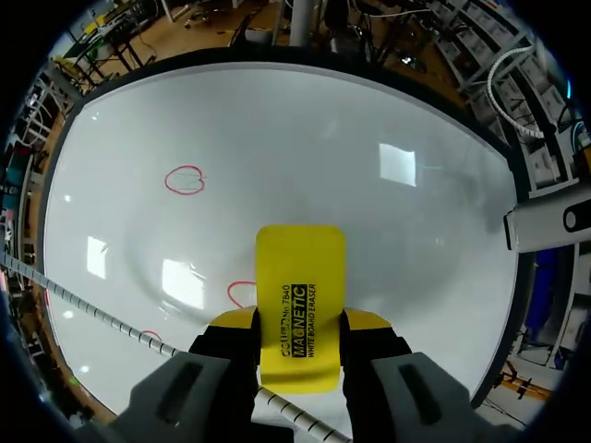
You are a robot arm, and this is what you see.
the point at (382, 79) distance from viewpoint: 6.9 in.
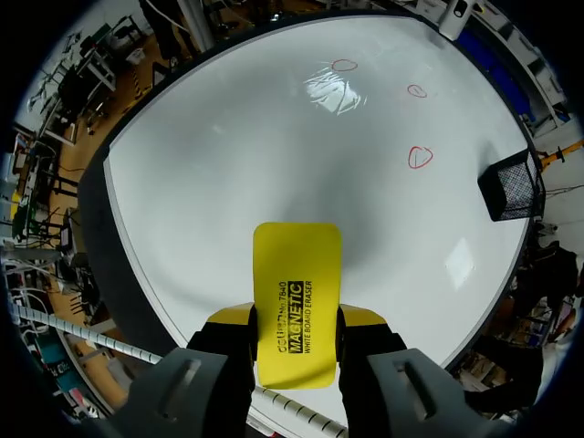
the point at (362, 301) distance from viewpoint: 6.6 in.
